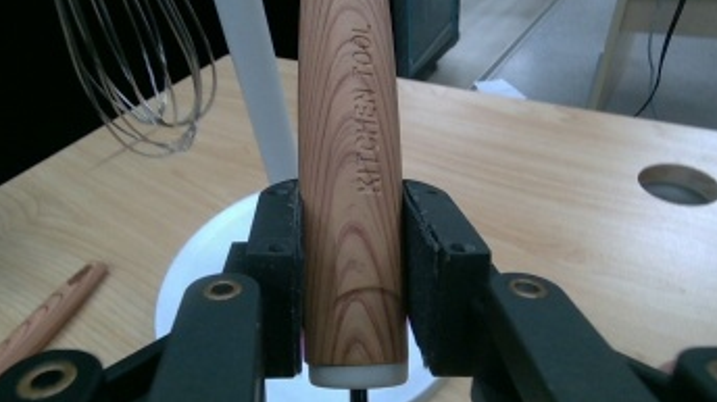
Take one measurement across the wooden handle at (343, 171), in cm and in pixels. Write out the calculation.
Physical span ≈ 2.1 cm
Opposite edges: (301, 172), (399, 170)
Span in the image = √((399 − 301)² + (172 − 170)²) = 98 px
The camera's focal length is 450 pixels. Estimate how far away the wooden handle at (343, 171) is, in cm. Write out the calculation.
Depth = focal length × physical span ÷ span in the image = 450 × 2.1 ÷ 98 = 9.6 cm
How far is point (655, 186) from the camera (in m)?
0.34
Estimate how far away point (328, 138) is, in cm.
9.5
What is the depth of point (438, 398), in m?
0.24
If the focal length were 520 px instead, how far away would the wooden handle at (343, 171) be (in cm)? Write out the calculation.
Depth = focal length × physical span ÷ span in the image = 520 × 2.1 ÷ 98 = 11.1 cm
